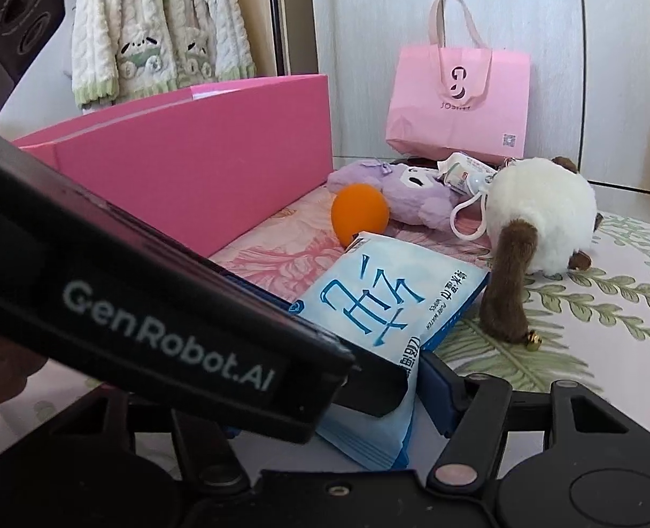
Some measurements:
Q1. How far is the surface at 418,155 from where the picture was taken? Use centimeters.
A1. 88.4

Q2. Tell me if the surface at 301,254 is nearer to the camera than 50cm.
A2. Yes

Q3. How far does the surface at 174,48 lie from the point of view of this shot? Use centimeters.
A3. 94.6

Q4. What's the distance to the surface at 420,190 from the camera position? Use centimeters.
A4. 27.5

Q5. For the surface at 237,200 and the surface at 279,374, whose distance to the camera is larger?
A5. surface at 237,200

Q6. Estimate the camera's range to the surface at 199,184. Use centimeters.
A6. 25.3

